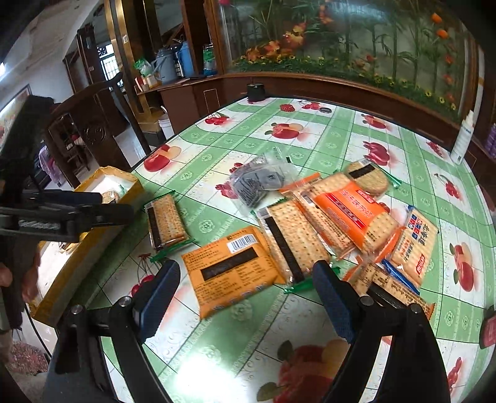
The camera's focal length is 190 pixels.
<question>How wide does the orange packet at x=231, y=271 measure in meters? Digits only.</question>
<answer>0.084</answer>
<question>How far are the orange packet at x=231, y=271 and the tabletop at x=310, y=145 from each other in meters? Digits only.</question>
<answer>0.276</answer>
